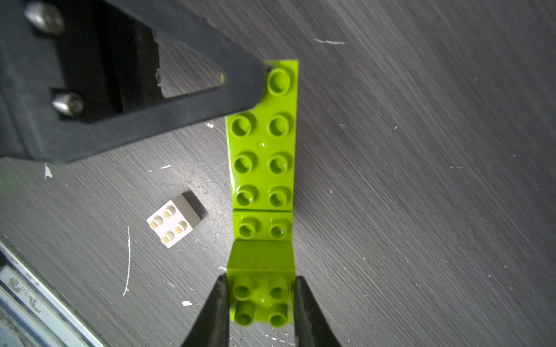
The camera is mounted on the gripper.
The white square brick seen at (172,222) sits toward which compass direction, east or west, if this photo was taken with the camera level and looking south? east
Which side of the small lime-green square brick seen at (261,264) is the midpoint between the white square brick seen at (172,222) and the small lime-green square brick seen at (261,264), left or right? left
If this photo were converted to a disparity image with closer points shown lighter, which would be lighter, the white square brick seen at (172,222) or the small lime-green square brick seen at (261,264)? the small lime-green square brick
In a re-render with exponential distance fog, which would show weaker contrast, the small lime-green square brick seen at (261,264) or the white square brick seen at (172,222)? the white square brick
